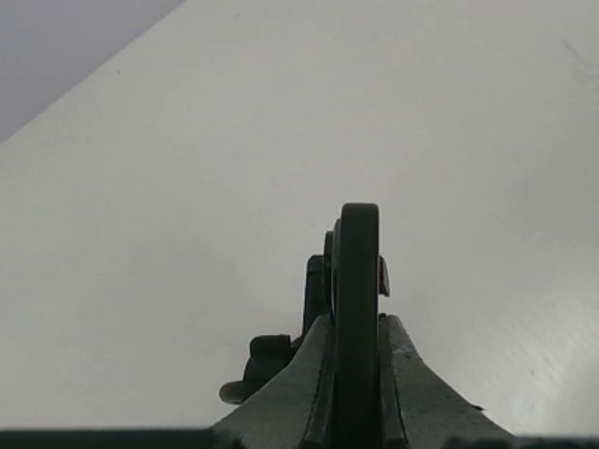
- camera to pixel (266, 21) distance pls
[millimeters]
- 461 mm
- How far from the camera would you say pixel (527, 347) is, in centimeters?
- 34 cm
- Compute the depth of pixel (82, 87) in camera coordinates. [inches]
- 19 in
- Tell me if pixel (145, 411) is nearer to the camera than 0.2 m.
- no
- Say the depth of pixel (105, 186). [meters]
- 0.44 m
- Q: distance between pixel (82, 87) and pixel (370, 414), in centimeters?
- 44 cm
